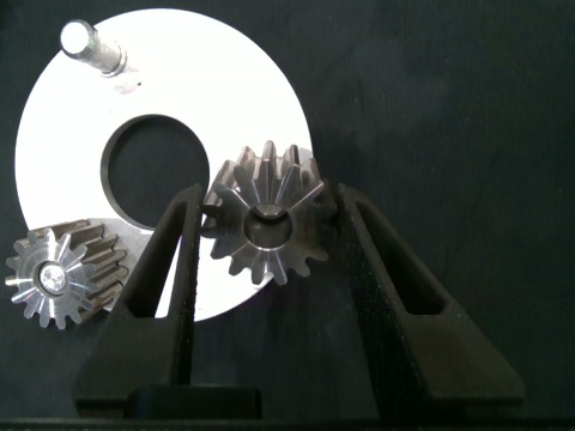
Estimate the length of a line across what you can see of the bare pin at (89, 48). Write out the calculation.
True span: about 2.8 cm
Edge pixels: (62, 28), (119, 70)
Span in the image = sqrt((119 - 62)^2 + (70 - 28)^2) = 71 px
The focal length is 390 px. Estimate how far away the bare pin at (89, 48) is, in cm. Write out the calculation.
Distance = focal length * true span / span in the image = 390 * 2.8 / 71 = 15.4 cm
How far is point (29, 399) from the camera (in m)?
0.207
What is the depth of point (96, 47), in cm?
14.6
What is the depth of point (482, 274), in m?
0.158
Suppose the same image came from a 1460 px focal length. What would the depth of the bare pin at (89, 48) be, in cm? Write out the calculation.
Distance = focal length * true span / span in the image = 1460 * 2.8 / 71 = 57.6 cm
